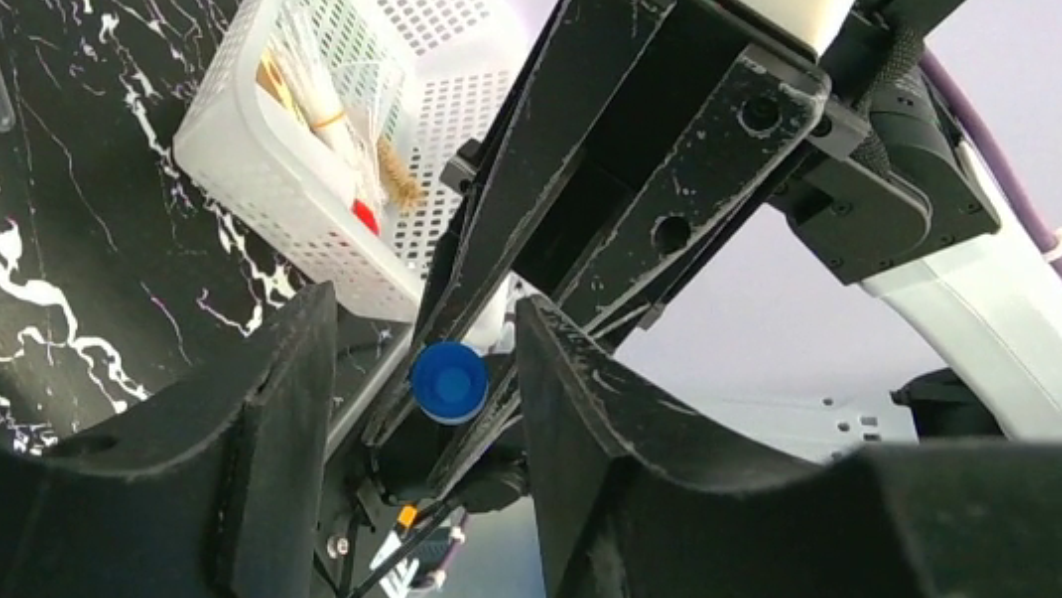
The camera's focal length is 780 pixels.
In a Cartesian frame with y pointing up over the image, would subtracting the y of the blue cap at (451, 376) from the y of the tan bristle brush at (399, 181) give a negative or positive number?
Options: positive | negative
positive
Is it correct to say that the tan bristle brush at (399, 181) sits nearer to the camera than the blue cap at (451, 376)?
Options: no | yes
no
